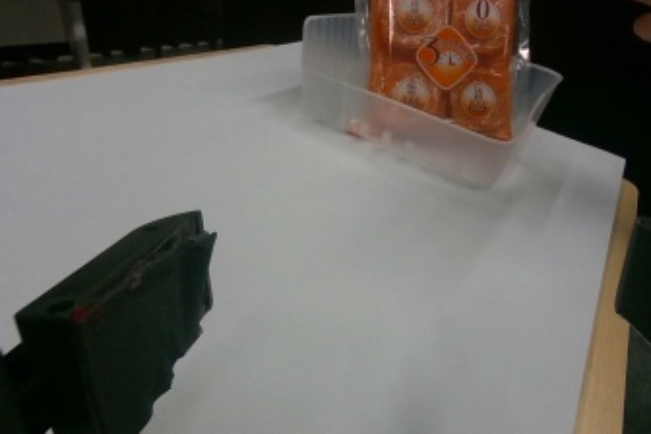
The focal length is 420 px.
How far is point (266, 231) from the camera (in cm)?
27.7
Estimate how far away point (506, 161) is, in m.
0.364
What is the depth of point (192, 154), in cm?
33.6
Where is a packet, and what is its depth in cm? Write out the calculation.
Pixel: (444, 30)
Endpoints: (371, 62), (527, 62)
Size in the image = 527 - 371 = 156 px
Real size ≈ 15.0 cm
Distance from the camera = focal length * real size / size in the image = 420 * 15.0 / 156 = 40.4 cm
